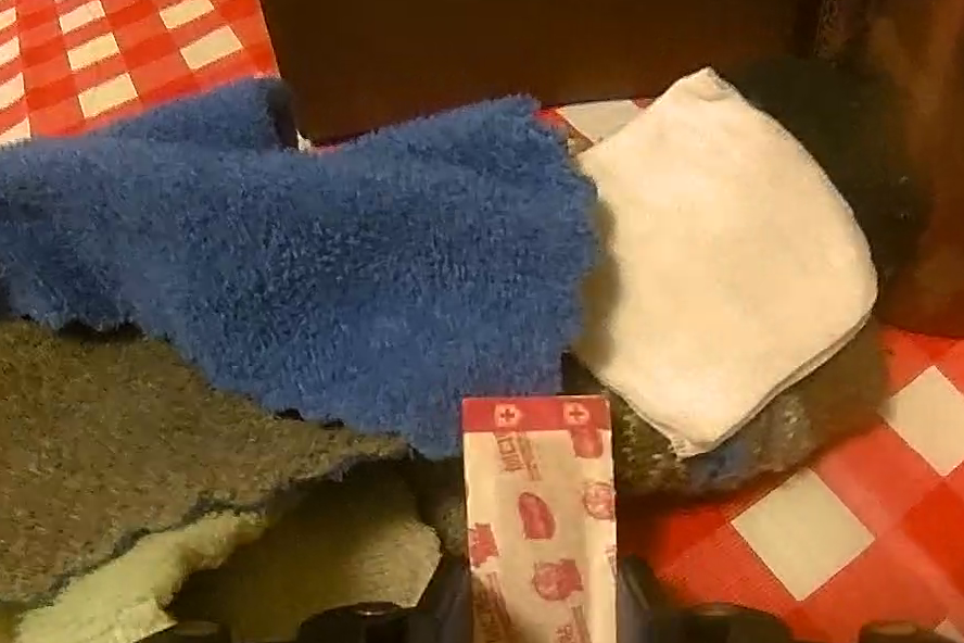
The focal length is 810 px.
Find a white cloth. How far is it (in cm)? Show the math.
Position in the image: (738, 268)
Edges: (603, 141), (794, 381)
Size in the image = sqrt((794 - 603)**2 + (381 - 141)**2) = 307 px
True size ~ 7.2 cm
Depth = focal length * true size / size in the image = 810 * 7.2 / 307 = 19.0 cm
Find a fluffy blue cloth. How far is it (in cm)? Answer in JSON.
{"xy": [394, 274], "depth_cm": 17.0}
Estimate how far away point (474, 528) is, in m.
0.152
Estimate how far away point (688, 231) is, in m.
0.183
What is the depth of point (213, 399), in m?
0.177
